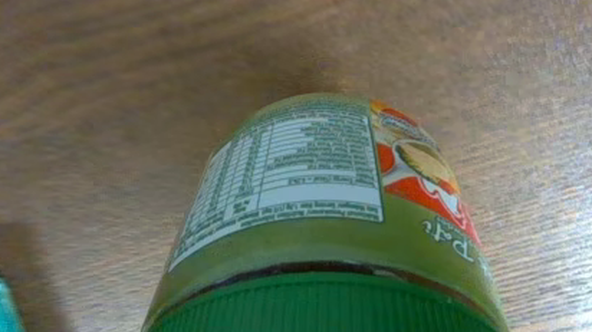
how much farther point (x=71, y=220) is than point (x=424, y=168): 8.4 cm
point (x=121, y=104) depth from viewpoint: 16.6 cm
which nearer point (x=403, y=288) or point (x=339, y=25): point (x=403, y=288)
point (x=89, y=137) depth: 17.0 cm
estimated depth of point (x=23, y=275): 18.8 cm
